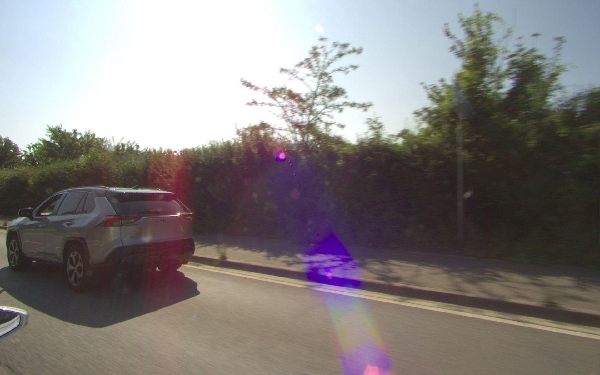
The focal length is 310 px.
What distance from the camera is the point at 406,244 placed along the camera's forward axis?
7.31 m

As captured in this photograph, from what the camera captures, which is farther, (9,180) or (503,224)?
(9,180)

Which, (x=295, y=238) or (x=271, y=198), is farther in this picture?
(x=271, y=198)

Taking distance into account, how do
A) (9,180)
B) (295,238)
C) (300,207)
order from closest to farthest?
(295,238)
(300,207)
(9,180)

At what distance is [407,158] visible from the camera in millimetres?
7855

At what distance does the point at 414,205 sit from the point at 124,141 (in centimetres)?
1925

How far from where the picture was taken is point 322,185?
29.0 feet

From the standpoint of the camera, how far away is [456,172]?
720 cm

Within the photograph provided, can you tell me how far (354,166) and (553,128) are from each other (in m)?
4.20

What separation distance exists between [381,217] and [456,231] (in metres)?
1.80

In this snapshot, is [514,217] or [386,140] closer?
[514,217]

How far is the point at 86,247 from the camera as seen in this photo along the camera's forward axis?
4822 mm

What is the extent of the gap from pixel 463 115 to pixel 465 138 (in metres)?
0.96

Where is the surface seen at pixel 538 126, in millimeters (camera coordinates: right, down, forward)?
(4674, -1267, 6028)

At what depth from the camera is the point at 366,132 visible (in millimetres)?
8302

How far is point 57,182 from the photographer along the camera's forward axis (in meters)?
17.0

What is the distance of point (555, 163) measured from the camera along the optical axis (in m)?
6.03

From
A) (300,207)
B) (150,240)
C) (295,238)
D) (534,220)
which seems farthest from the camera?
(300,207)

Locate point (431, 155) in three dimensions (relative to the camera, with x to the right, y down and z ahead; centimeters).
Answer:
(314, -88, 735)

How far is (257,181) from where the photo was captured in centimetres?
1007

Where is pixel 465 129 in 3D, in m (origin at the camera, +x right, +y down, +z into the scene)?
(3.70, -1.37, 6.87)

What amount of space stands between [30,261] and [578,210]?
10.5 m

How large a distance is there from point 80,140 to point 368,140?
2517 cm
